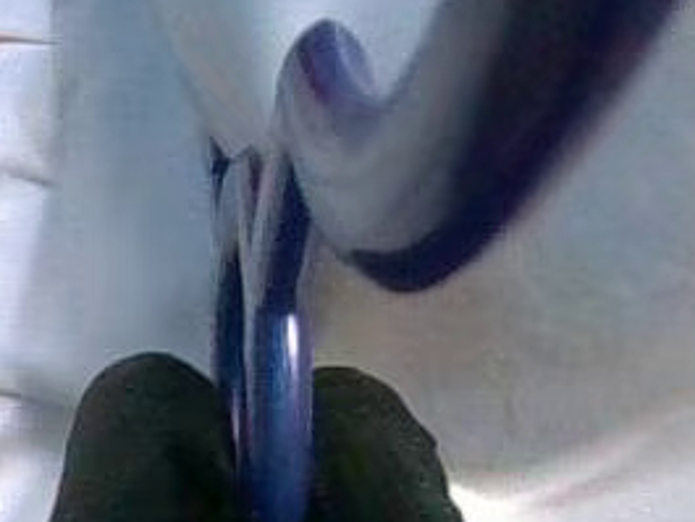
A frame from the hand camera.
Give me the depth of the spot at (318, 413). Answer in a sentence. In this image, the depth of the spot at (318, 413) is roughly 8 centimetres.
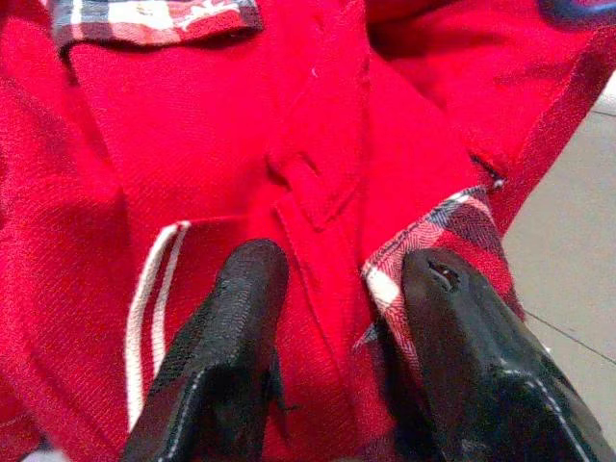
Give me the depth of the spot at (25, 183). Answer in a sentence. In this image, the depth of the spot at (25, 183) is roughly 9 centimetres.
